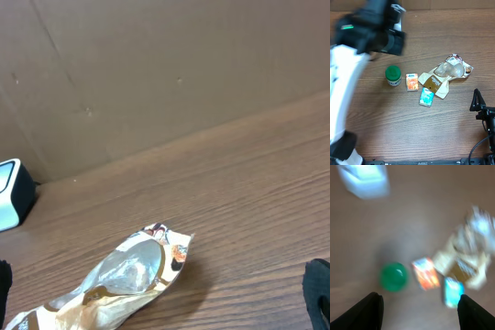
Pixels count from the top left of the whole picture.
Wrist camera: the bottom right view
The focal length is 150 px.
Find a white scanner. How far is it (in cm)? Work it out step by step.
Location: (363, 178)
Opposite edges: (344, 182), (389, 182)
Size in pixels = 389 - 344 = 45 px
Physical size ≈ 11.2 cm
Depth = focal length × physical size / size in pixels = 150 × 11.2 / 45 = 37.3 cm
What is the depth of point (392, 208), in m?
0.401
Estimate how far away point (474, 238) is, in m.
0.434
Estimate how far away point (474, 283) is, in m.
0.427
